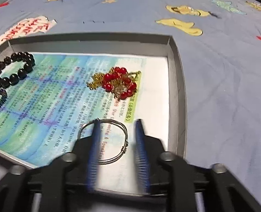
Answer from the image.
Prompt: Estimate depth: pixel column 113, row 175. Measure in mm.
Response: 126 millimetres

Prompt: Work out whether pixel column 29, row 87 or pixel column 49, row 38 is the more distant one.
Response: Pixel column 49, row 38

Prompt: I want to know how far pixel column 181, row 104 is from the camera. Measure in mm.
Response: 133 millimetres

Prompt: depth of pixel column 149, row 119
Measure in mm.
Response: 162 millimetres

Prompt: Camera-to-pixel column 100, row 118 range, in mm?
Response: 166 millimetres

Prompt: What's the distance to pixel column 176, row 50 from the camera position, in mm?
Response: 181 millimetres

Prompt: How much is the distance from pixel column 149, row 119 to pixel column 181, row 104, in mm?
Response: 40 millimetres

